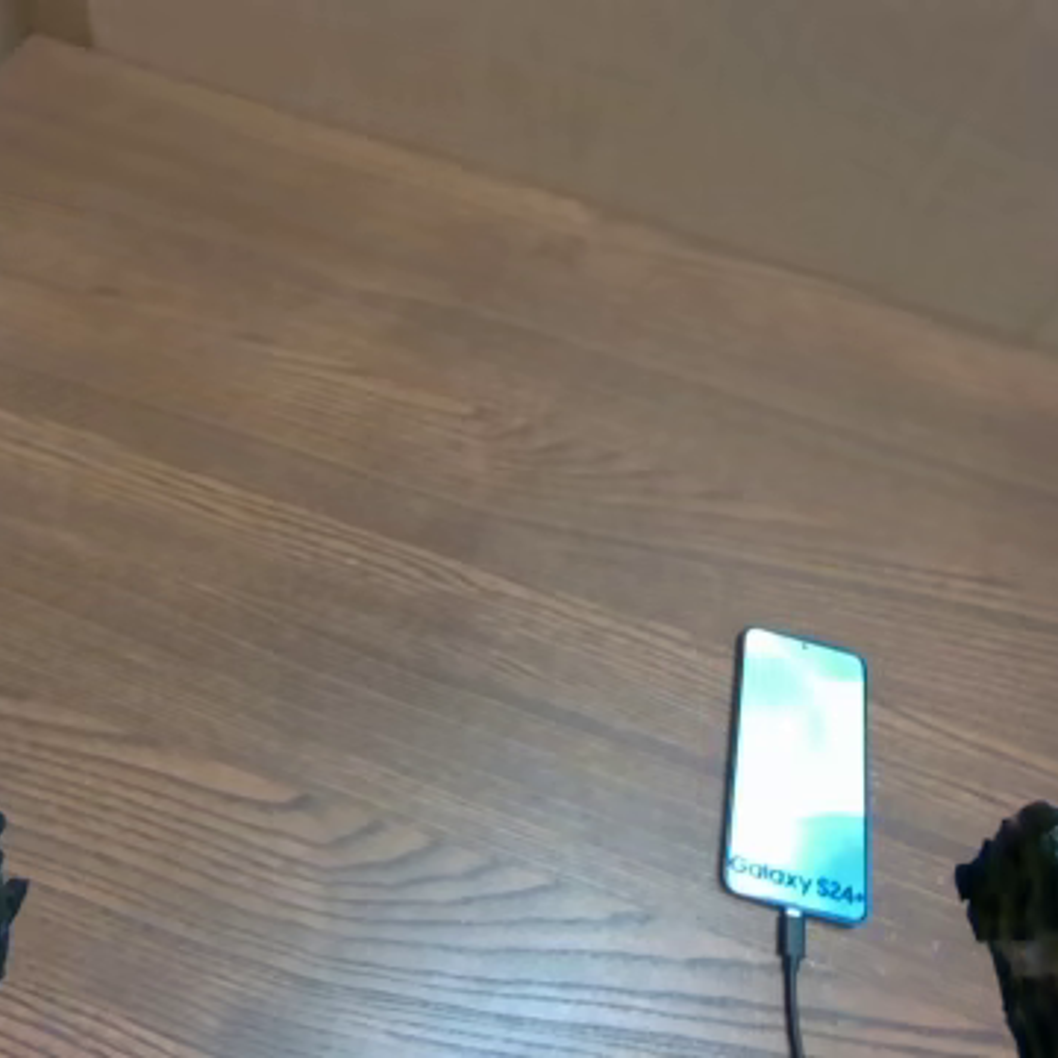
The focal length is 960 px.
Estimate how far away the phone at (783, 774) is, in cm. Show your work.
Real size ~ 7.6 cm
Edges: (731, 771), (866, 781)
Size in the image = sqrt((866 - 731)**2 + (781 - 771)**2) = 135 px
Depth = focal length * real size / size in the image = 960 * 7.6 / 135 = 54.0 cm
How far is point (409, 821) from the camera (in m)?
0.480
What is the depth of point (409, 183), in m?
0.764
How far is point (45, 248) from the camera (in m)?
0.664
